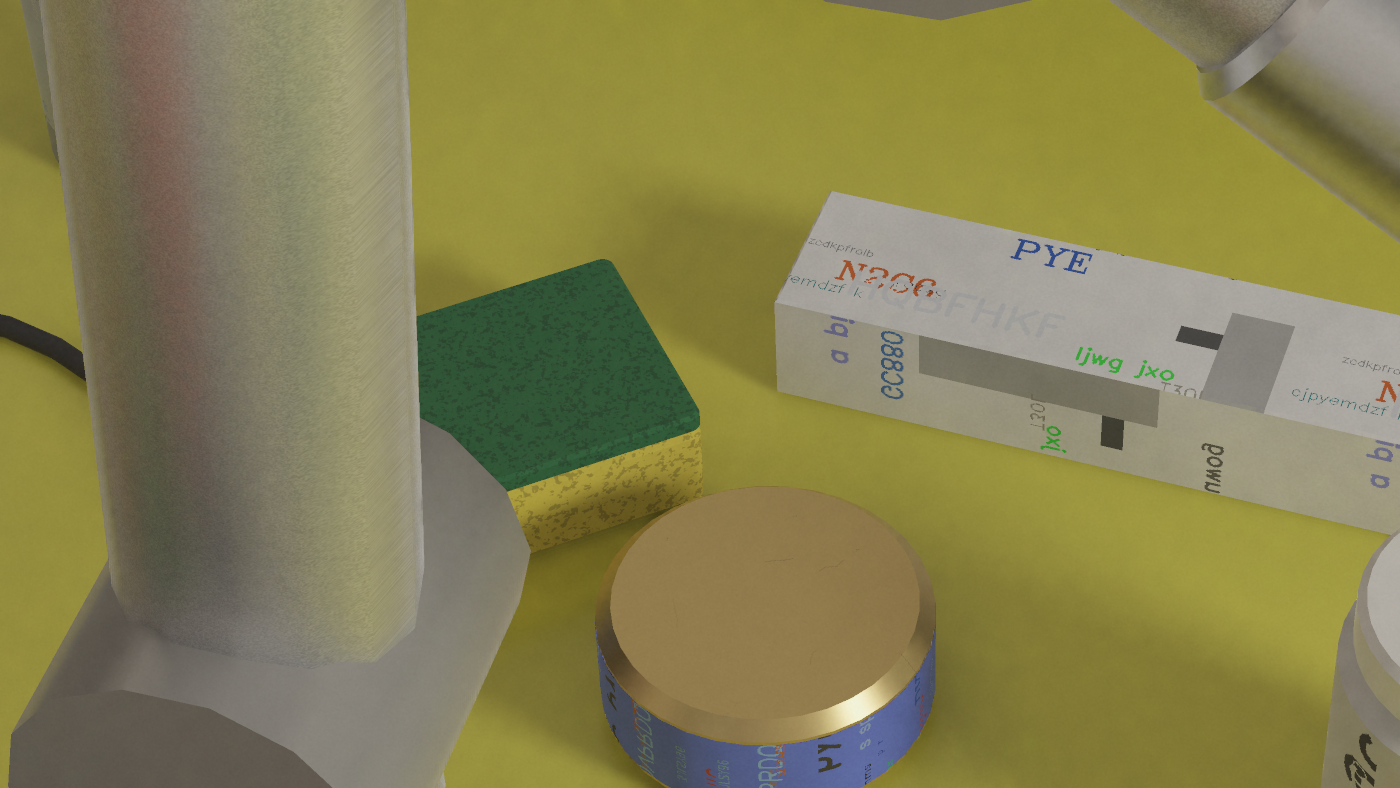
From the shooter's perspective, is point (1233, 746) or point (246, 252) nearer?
point (246, 252)

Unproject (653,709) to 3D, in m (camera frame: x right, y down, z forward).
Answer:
(-0.011, 0.077, 0.940)

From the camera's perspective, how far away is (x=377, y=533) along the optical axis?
0.726 metres

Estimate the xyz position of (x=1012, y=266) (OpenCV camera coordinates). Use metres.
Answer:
(0.084, -0.034, 1.038)

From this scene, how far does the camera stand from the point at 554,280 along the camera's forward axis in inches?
41.12

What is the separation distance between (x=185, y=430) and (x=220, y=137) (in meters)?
0.074

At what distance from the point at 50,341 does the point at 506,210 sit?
5.37 inches

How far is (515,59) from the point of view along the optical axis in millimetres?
1160

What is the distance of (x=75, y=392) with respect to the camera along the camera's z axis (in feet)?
3.504

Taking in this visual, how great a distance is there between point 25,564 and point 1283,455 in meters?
0.333

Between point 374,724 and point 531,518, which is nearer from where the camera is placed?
point 374,724

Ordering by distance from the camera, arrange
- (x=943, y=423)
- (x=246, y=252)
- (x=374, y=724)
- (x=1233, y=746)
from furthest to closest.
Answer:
(x=943, y=423) → (x=1233, y=746) → (x=374, y=724) → (x=246, y=252)

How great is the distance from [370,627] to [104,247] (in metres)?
0.110

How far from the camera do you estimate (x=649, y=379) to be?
3.336 feet

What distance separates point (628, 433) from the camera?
1.003m

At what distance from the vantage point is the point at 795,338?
1040 mm

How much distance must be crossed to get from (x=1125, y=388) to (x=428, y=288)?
0.208 m

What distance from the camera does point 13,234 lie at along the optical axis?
3.655 feet

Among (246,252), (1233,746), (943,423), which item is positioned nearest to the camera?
(246,252)

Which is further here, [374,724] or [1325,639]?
[1325,639]

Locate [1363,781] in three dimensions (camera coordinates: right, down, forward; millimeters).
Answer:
(150, 87, 871)

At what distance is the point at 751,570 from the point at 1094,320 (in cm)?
12.5

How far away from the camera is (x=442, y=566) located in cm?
77.2
